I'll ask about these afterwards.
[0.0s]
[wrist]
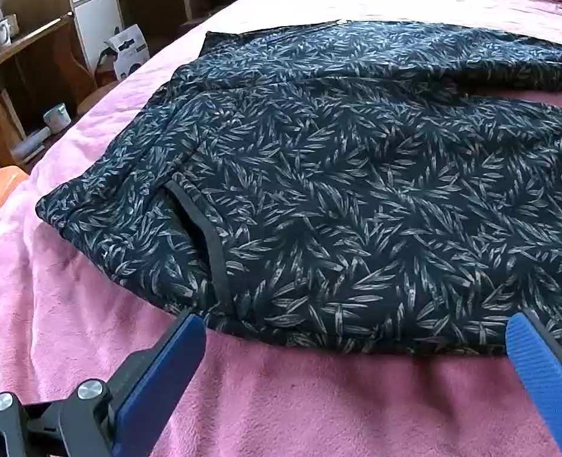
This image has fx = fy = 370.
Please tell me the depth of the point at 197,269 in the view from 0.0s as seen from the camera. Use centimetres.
18.3 cm
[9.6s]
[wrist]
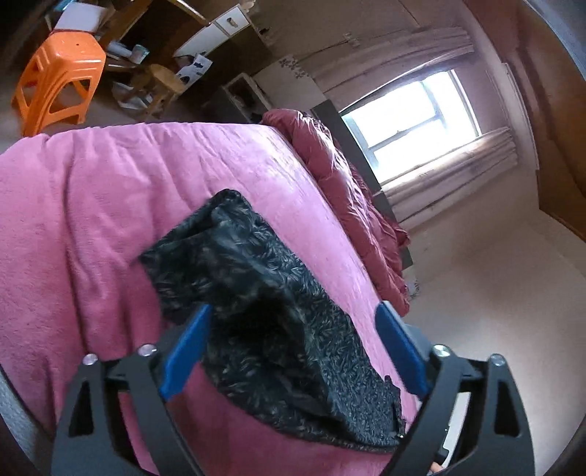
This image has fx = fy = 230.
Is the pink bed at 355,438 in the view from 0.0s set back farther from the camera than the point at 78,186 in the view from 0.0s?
no
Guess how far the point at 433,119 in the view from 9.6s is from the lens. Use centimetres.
187.2 cm
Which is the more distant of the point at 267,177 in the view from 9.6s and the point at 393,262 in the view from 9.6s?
the point at 393,262 in the view from 9.6s
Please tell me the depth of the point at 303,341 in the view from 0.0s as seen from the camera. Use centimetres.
15.7 cm
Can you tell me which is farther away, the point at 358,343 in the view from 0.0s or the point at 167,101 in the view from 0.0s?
the point at 167,101 in the view from 0.0s
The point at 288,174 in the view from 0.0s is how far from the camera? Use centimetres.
23.7 cm
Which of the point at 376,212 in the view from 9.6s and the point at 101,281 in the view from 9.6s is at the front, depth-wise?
the point at 101,281 in the view from 9.6s
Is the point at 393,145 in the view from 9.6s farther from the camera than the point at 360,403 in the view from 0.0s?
yes
